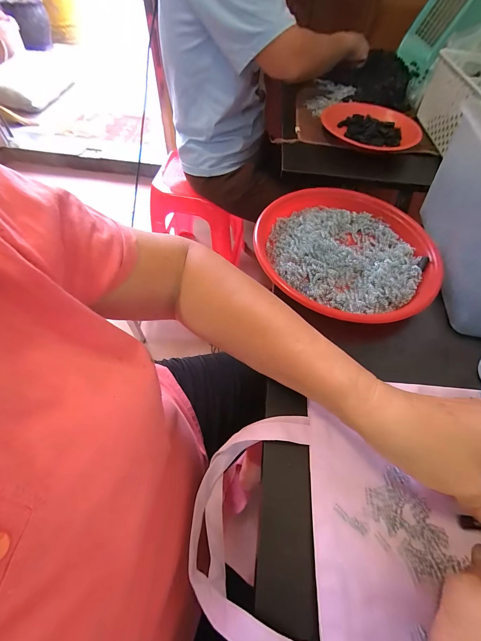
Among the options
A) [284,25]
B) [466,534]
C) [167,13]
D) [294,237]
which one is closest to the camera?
[466,534]

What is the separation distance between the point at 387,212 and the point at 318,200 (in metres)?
0.104

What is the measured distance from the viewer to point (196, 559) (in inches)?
9.19

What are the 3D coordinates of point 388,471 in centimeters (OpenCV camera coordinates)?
(13.1, 13.3, 24.9)

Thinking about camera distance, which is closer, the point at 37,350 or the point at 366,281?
the point at 37,350

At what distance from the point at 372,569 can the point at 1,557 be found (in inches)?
9.31

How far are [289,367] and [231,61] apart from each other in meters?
0.722

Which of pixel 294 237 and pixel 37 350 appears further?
pixel 294 237

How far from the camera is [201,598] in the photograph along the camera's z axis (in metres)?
0.209

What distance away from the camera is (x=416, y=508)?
0.234 meters

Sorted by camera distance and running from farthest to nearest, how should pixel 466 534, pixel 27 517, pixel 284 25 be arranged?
pixel 284 25, pixel 466 534, pixel 27 517

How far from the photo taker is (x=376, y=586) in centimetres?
20.7

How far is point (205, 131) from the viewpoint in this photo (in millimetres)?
767

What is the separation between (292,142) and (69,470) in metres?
0.636

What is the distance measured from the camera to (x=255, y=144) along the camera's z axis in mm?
836

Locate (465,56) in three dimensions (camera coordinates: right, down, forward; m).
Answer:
(0.480, -0.563, 0.605)

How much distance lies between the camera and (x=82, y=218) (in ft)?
0.675

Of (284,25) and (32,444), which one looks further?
(284,25)

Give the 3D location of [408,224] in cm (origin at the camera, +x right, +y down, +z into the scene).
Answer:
(24.3, -13.9, 41.0)

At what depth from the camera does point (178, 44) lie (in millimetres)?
640

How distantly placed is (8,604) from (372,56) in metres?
1.157

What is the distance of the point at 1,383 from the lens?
0.479 feet

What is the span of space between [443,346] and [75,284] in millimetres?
391
